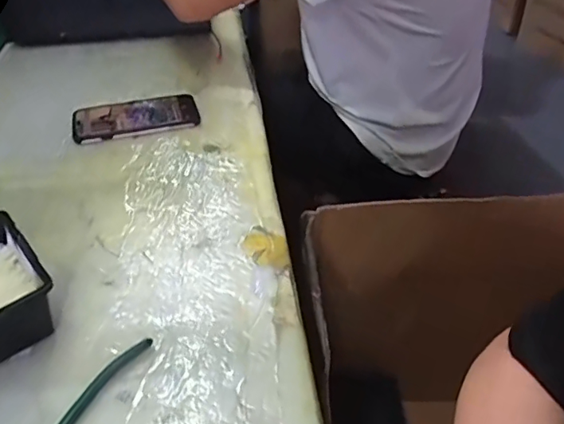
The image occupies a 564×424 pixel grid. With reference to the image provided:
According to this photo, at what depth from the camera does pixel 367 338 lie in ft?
2.98

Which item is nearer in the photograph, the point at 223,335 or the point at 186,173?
the point at 223,335

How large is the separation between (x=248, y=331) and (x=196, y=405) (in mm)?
75

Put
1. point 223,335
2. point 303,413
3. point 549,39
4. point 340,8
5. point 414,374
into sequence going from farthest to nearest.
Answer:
point 549,39 → point 414,374 → point 340,8 → point 223,335 → point 303,413

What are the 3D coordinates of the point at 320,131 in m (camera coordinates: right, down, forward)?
(0.073, -0.152, 0.961)

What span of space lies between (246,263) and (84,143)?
297 millimetres

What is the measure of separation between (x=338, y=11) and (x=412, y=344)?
0.58 m

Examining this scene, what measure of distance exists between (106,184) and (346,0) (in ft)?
1.45

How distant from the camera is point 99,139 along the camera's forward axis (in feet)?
2.11

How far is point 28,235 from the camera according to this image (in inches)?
20.30

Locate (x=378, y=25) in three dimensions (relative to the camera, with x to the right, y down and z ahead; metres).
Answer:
(0.151, -0.290, 0.790)

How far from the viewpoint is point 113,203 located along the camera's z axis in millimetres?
553

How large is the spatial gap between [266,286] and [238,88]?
38.3 cm

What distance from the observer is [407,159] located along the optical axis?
0.92 metres

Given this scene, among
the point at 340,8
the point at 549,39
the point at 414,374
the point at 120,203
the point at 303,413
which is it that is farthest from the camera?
the point at 549,39

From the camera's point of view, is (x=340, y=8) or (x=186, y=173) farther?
(x=340, y=8)

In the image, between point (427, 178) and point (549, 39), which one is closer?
point (427, 178)

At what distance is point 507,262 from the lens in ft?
2.75

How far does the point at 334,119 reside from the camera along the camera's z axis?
3.060 ft

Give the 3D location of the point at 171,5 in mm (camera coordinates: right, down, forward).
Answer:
(-161, -300, 738)

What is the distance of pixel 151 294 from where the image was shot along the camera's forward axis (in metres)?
0.46

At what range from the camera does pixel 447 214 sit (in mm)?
801

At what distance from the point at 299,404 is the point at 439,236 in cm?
51.9
